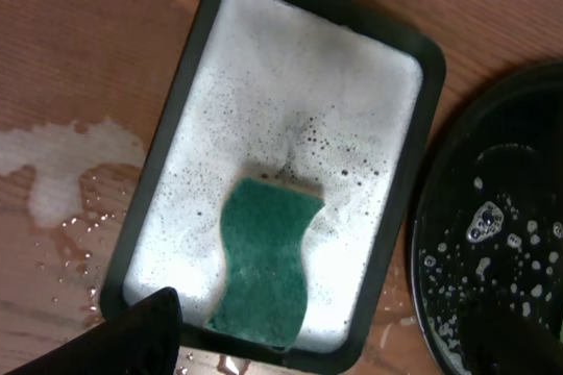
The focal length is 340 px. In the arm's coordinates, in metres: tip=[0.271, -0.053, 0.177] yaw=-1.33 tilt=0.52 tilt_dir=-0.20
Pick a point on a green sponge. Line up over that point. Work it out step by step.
Green sponge: pixel (266, 259)
Spot straight below the gripper: (266, 235)
Error right in the image ≈ 0.000 m
Error up in the image ≈ -0.017 m
Image right, in the arm's axes = (cos(yaw), sin(yaw)) = (cos(-1.33), sin(-1.33)) = (0.238, -0.971)
Image up, in the arm's axes = (-sin(yaw), cos(yaw)) = (0.971, 0.238)
Move = error right · image right + error up · image up = 0.000 · (0.238, -0.971) + (-0.017) · (0.971, 0.238) = (-0.017, -0.004) m
New position = tip + move = (0.271, -0.053) + (-0.017, -0.004) = (0.254, -0.057) m
Length of the move = √((-0.017)² + (-0.004)²) = 0.017 m
Lined up before the move (within 0.02 m)? 0.017 < 0.02, so yes
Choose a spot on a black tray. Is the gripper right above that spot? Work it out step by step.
Black tray: pixel (455, 198)
Spot straight below the gripper: (266, 235)
Error right in the image ≈ 0.172 m
Error up in the image ≈ 0.028 m
Image right, in the arm's axes = (cos(yaw), sin(yaw)) = (cos(-1.33), sin(-1.33)) = (0.238, -0.971)
Image up, in the arm's axes = (-sin(yaw), cos(yaw)) = (0.971, 0.238)
Move = error right · image right + error up · image up = 0.172 · (0.238, -0.971) + 0.028 · (0.971, 0.238) = (0.068, -0.160) m
New position = tip + move = (0.271, -0.053) + (0.068, -0.160) = (0.339, -0.213) m
Length of the move = √(0.068² + (-0.160)²) = 0.174 m
Lined up (within 0.02 m)? 0.174 ≥ 0.02, so no
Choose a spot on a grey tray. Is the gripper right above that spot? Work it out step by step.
Grey tray: pixel (427, 99)
Spot straight below the gripper: (266, 235)
Error right in the image ≈ 0.139 m
Error up in the image ≈ 0.115 m
Image right, in the arm's axes = (cos(yaw), sin(yaw)) = (cos(-1.33), sin(-1.33)) = (0.238, -0.971)
Image up, in the arm's axes = (-sin(yaw), cos(yaw)) = (0.971, 0.238)
Move = error right · image right + error up · image up = 0.139 · (0.238, -0.971) + 0.115 · (0.971, 0.238) = (0.145, -0.108) m
New position = tip + move = (0.271, -0.053) + (0.145, -0.108) = (0.416, -0.161) m
Length of the move = √(0.145² + (-0.108)²) = 0.181 m
Lined up (within 0.02 m)? 0.181 ≥ 0.02, so no
